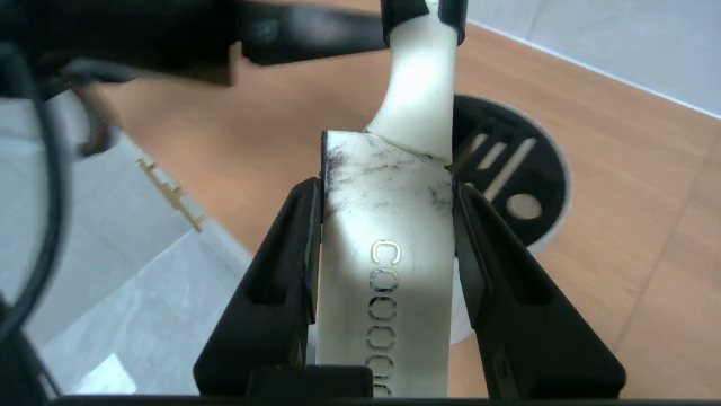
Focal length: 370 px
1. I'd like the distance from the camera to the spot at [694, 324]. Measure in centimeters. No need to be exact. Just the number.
39
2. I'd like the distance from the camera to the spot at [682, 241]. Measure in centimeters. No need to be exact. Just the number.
45
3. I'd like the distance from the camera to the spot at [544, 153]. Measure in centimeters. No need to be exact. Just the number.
26
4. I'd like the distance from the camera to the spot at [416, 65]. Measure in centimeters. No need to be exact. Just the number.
12
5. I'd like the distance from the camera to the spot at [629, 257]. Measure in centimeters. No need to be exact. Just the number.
43
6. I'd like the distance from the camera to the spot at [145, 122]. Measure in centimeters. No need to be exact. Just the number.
61
